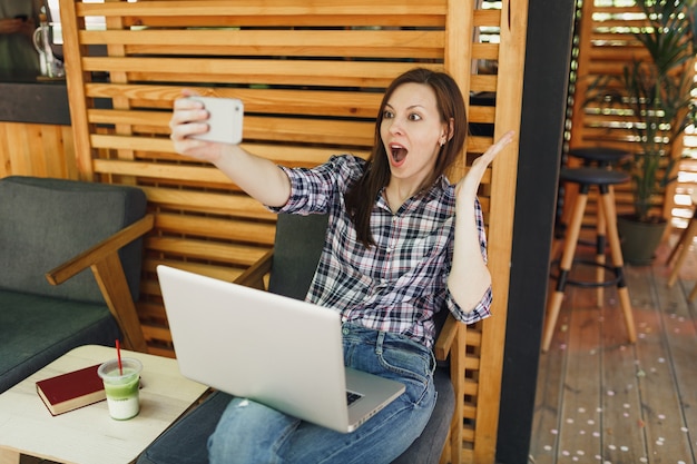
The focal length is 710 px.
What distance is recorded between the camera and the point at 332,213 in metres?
2.05

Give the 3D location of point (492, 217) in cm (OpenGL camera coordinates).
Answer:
(45, 5, -222)

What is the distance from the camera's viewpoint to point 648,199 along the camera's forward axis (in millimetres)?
4590

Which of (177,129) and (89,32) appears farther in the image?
(89,32)

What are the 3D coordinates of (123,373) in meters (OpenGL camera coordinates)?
(-0.55, -0.35, -1.73)

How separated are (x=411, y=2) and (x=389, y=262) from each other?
2.70 ft

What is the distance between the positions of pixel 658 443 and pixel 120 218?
7.00 ft

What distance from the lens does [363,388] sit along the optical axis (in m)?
1.67

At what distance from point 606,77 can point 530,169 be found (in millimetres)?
3069

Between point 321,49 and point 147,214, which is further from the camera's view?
point 147,214

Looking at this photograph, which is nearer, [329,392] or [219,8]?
[329,392]

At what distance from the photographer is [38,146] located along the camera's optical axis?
313cm

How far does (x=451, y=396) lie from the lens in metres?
1.99

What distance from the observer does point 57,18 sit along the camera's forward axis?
13.3ft

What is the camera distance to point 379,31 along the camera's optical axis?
2.23 m

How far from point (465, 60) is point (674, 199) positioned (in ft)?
11.5

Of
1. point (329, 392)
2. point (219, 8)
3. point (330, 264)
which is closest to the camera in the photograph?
point (329, 392)

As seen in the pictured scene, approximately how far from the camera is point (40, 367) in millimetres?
2205

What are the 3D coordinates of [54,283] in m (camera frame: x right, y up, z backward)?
(-0.94, -0.16, -2.27)

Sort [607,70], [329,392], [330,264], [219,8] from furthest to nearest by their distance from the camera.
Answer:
[607,70], [219,8], [330,264], [329,392]

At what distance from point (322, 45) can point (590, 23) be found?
10.2ft

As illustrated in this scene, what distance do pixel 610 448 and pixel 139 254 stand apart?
74.5 inches

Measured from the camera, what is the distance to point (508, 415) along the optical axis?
2441 mm
